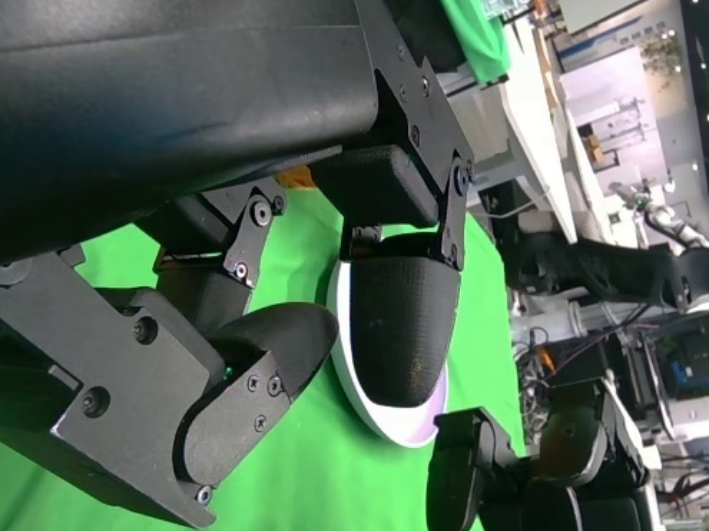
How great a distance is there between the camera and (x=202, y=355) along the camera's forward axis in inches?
3.63

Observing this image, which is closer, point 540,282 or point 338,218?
point 338,218

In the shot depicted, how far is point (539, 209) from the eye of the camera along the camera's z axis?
1924 mm

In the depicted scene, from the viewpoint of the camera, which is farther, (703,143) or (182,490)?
(703,143)

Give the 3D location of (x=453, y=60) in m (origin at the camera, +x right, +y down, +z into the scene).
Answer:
(0.186, -0.385, 1.066)

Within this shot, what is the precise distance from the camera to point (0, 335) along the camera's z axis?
0.235ft

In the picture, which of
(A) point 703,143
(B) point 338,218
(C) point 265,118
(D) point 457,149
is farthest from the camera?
(A) point 703,143

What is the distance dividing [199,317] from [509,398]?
2.468 ft

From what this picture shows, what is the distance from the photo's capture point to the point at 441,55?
41.65 inches

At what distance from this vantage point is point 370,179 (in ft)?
0.377

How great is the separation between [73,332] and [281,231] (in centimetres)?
36.2

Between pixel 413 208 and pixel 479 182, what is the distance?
1401 millimetres

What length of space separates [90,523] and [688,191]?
5.294m

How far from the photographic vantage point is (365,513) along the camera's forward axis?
428mm

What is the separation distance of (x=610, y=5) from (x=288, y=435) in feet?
4.193

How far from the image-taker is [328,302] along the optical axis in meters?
0.452

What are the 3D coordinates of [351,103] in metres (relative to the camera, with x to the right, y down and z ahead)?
(0.000, -0.023, 0.083)

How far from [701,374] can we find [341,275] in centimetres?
345.4

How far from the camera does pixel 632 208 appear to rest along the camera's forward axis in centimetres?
264.7

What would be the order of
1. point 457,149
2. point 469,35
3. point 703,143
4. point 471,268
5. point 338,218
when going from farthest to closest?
point 703,143 > point 469,35 > point 471,268 > point 338,218 > point 457,149

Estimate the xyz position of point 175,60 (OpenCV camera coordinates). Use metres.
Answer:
(-0.018, -0.021, 0.060)

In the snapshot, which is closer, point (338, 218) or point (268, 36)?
point (268, 36)

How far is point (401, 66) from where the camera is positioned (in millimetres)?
114
